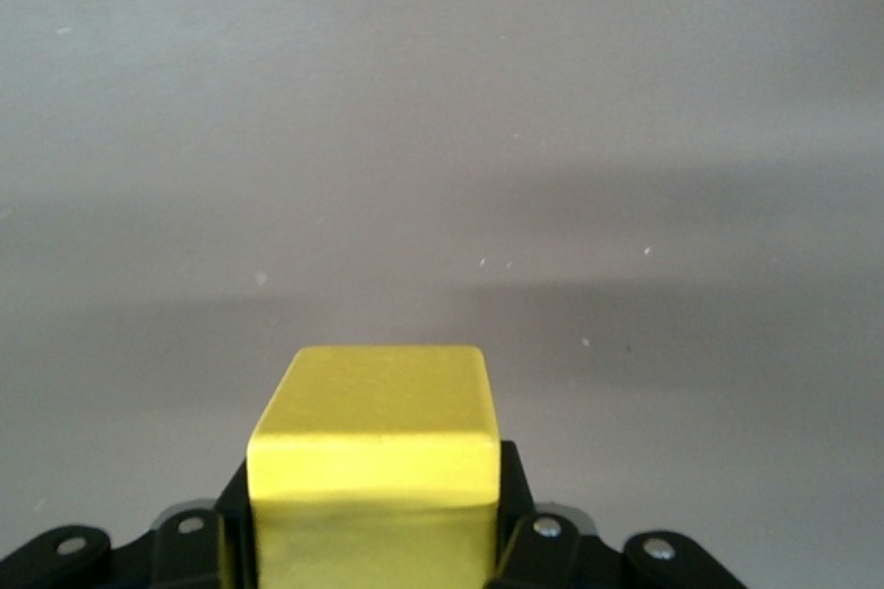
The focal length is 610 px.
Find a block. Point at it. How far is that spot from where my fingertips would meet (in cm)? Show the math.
Where the fingertips would meet: pixel (389, 474), depth ~ 16.4 cm
Block: pixel (371, 457), depth ~ 11.7 cm
Ahead = object depth - fingertip depth = 11.7 - 16.4 = -4.7 cm
Right of the fingertips ~ 0.0 cm
Down from the fingertips ~ -2.0 cm
Total distance = sqrt(ahead**2 + right**2 + down**2) = sqrt((-4.7)**2 + 0.0**2 + (-2.0)**2) = 5.1 cm
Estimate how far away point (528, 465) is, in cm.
33.5
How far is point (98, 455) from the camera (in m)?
0.338
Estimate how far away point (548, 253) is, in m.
0.302
